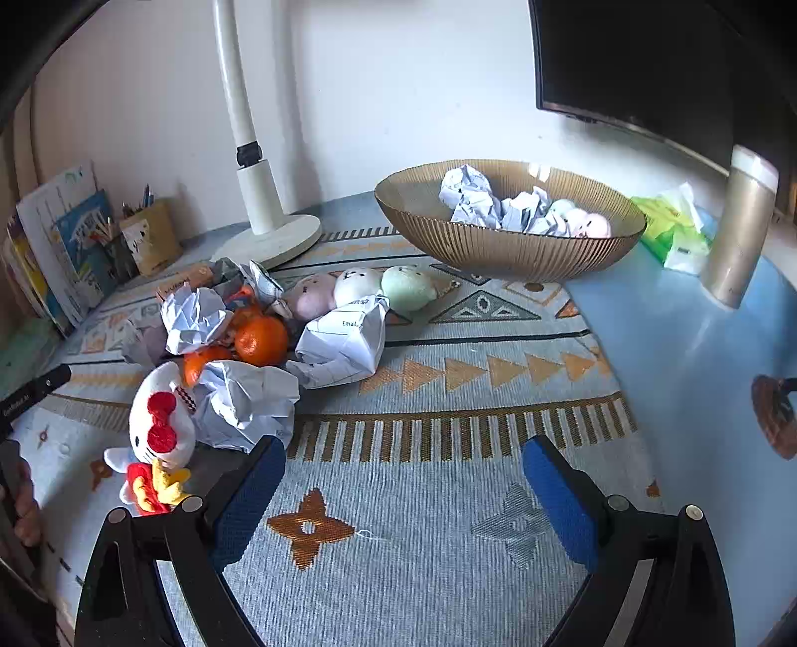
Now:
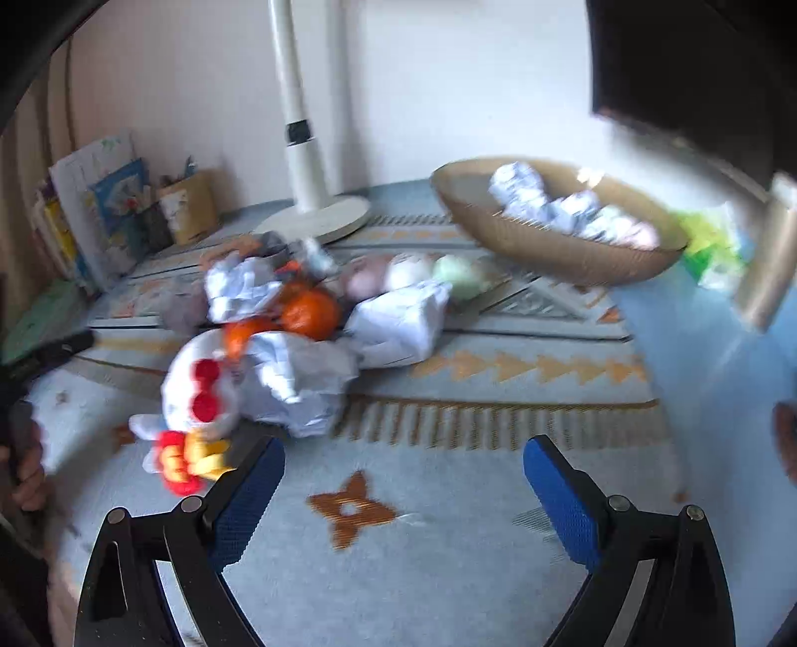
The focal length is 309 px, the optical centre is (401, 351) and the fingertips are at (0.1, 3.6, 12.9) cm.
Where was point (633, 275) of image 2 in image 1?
[588, 266]
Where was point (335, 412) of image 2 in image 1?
[288, 434]
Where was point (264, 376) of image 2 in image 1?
[216, 404]
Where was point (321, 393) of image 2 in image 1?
[272, 417]
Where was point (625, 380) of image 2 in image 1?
[585, 375]
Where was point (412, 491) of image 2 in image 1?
[367, 507]
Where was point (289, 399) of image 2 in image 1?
[240, 425]
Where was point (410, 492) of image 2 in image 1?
[365, 508]
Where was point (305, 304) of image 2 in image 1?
[254, 329]
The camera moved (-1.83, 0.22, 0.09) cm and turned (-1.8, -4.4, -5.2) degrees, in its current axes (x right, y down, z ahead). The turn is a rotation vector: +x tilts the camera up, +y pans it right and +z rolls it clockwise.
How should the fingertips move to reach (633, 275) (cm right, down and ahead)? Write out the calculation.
Match in image 1: (588, 266)
Lens distortion: too large to triangulate
Estimated depth ≈ 17.8 cm
Right of the camera ≈ 17.4 cm
Down from the camera ≈ -5.7 cm
Offset = (right, down, depth) − fingertips = (17.4, -5.7, 17.8) − (0.1, 3.6, 12.9) = (17.3, -9.3, 4.9) cm
Between the fingers? no
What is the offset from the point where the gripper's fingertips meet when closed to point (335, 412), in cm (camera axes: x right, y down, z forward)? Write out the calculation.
Match in image 1: (288, 434)
Lens distortion: too large to triangulate
Estimated depth ≈ 16.1 cm
Right of the camera = (x − centre x) × depth / focal length = (335 − 401) × 16.1 / 309 = -3.4 cm
Down from the camera = (y − centre y) × depth / focal length = (412 − 351) × 16.1 / 309 = 3.2 cm
Offset = (right, down, depth) − fingertips = (-3.4, 3.2, 16.1) − (0.1, 3.6, 12.9) = (-3.5, -0.4, 3.2) cm
Between the fingers? no
